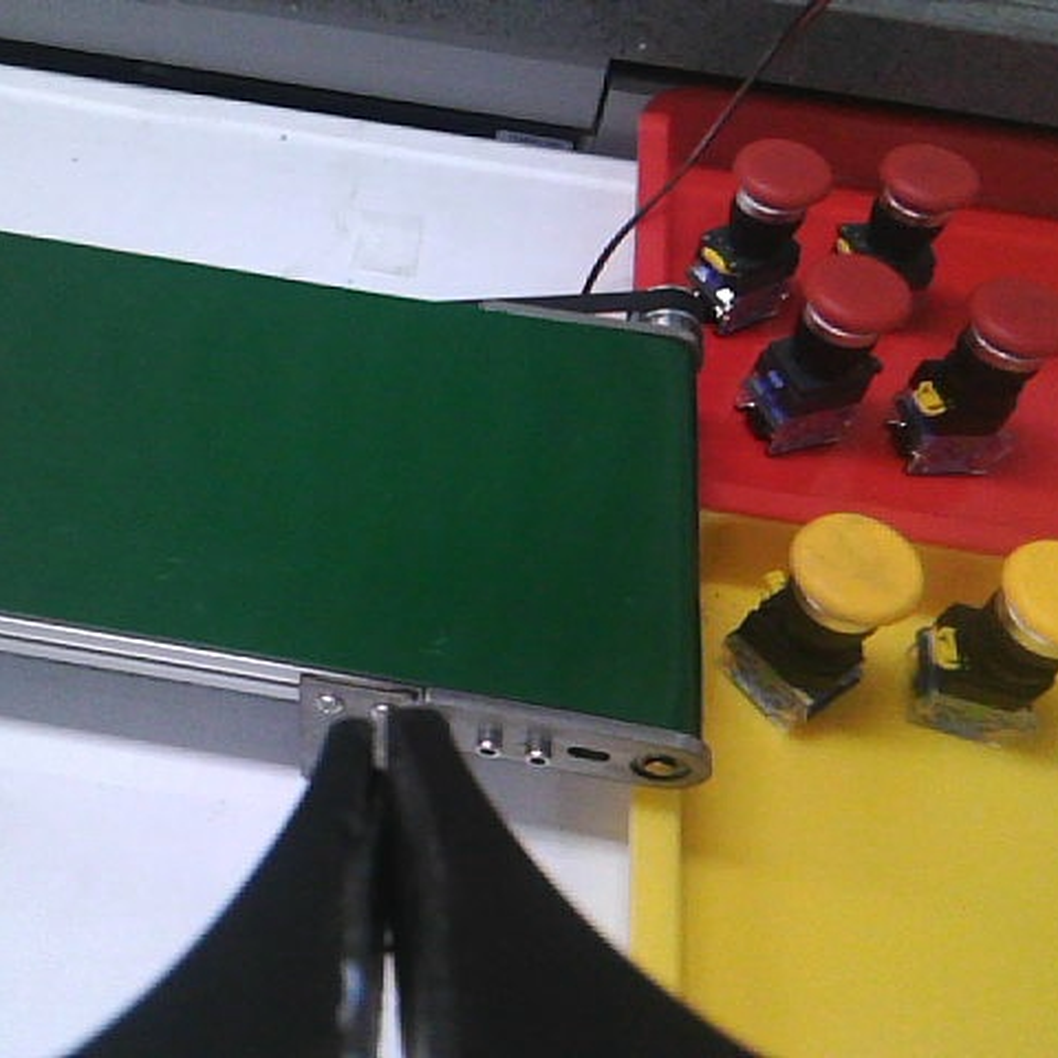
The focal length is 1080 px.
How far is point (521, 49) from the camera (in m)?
0.51
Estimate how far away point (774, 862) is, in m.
0.34
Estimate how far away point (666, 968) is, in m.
0.30
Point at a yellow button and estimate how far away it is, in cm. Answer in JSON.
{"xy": [856, 571], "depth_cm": 31.4}
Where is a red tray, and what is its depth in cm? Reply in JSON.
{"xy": [1028, 221], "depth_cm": 52.7}
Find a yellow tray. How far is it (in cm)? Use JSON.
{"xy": [871, 882], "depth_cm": 33.5}
